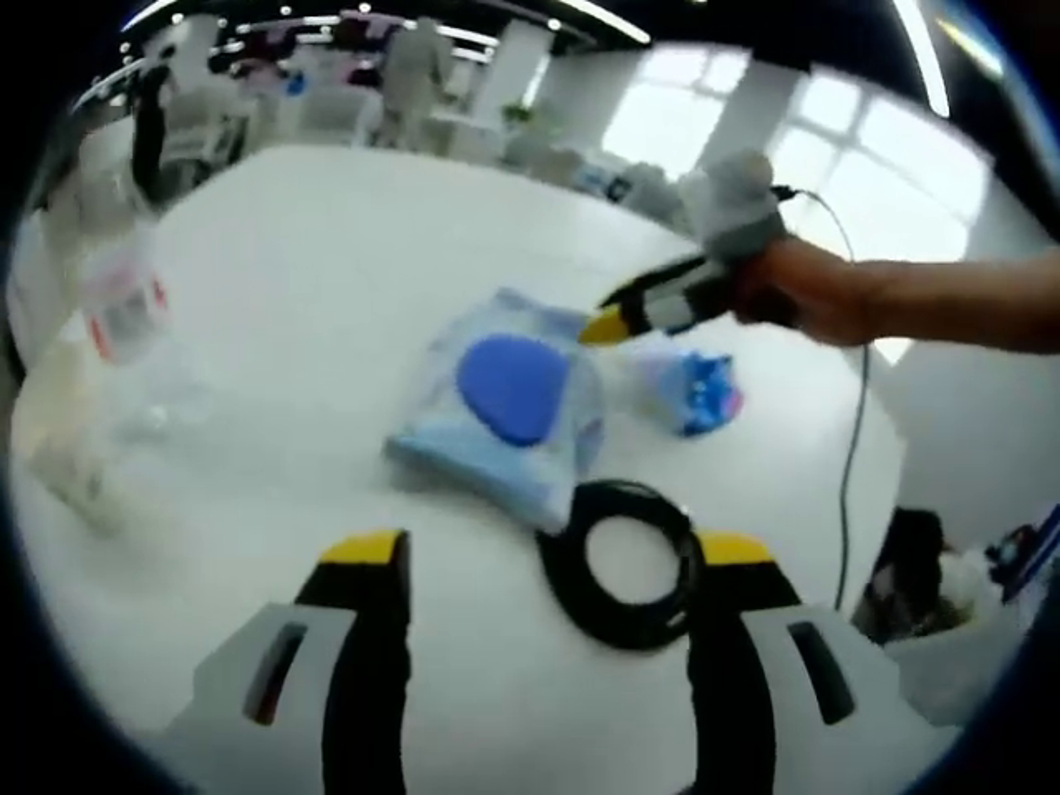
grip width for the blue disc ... 0.073 meters
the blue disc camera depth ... 0.236 meters
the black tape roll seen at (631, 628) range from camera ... 0.142 meters
